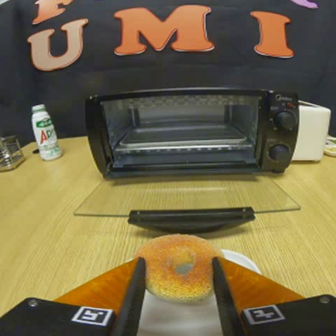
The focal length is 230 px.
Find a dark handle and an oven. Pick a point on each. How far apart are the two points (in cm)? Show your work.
Dark handle: pixel (191, 218), depth ≈ 26.2 cm
Oven: pixel (191, 131), depth ≈ 48.6 cm
Gap in the image plane ≈ 17.5 cm
Depth gap = 48.6 - 26.2 = 22.4 cm
Straight-line distance = sqrt(gap in the image plane^2 + depth gap^2) = sqrt(17.5^2 + 22.4^2) = 28.4 cm
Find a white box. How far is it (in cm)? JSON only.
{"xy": [312, 131], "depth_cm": 42.1}
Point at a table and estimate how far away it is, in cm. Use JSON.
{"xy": [4, 223], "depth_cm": 32.5}
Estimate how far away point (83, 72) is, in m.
0.80
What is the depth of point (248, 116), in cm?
39.5
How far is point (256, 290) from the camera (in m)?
0.09
